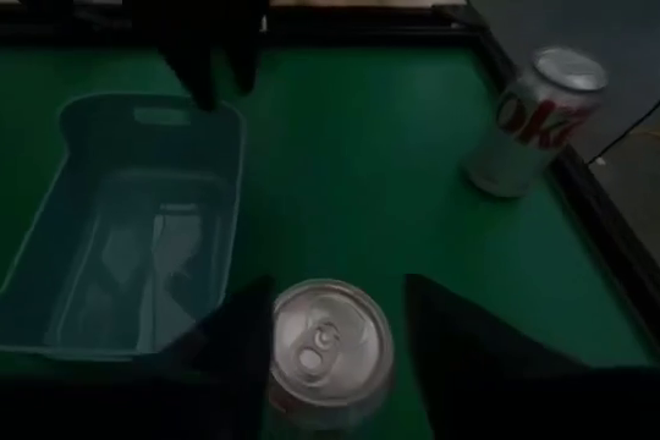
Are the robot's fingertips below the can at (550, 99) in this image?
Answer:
yes
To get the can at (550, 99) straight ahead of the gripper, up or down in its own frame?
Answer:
up
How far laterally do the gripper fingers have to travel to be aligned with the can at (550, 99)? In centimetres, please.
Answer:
right 19.0
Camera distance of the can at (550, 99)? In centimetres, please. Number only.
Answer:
30.1
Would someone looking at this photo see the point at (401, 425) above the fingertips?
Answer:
no
